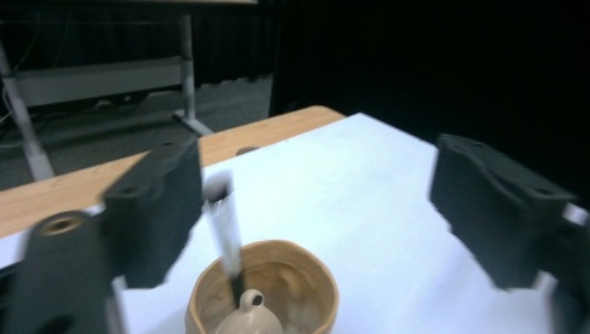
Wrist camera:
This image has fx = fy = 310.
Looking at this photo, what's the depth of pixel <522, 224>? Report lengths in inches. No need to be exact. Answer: Approximately 3 in.
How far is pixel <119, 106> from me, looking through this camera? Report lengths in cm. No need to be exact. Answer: Around 190 cm.
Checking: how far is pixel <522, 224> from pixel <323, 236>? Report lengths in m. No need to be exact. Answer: 0.25 m
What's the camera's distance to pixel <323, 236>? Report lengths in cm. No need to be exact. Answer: It's roughly 31 cm from the lens.
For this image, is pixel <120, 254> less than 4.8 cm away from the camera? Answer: Nope
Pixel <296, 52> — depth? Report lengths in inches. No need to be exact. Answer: The camera is 53 in from pixel <296, 52>.
